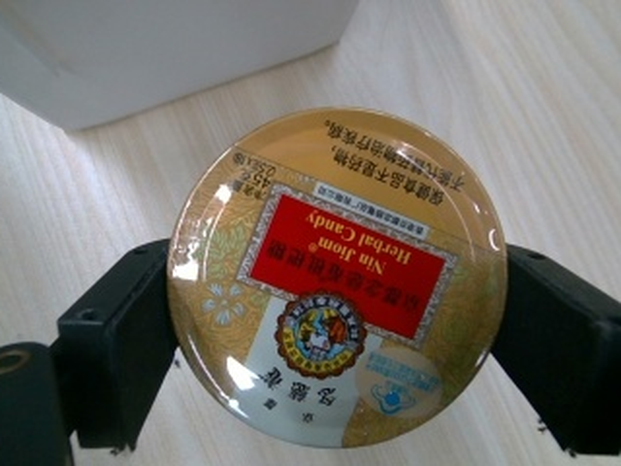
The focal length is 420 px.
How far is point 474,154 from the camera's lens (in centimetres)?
23.7

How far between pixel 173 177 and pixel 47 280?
78 mm

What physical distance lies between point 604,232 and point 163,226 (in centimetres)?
24.2

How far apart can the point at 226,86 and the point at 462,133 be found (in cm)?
13.1

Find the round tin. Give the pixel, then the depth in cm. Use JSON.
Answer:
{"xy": [338, 278], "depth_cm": 8.3}

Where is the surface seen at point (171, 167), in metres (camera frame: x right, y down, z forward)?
(-0.070, -0.033, 0.209)

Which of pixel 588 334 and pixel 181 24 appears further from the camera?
pixel 181 24

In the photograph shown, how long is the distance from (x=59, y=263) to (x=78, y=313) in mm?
156

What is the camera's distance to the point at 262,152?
8.2cm

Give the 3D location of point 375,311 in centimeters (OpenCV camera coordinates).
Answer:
(1.3, 1.5, 8.3)

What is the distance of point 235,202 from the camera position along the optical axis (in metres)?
0.081

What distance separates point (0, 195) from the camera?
194mm

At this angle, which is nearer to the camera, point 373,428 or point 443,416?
point 373,428

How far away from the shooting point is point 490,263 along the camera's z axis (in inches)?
3.36

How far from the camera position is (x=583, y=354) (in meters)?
0.071

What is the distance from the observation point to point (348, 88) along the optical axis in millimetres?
227

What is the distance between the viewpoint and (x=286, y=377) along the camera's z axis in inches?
3.24

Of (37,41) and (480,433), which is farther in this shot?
(480,433)
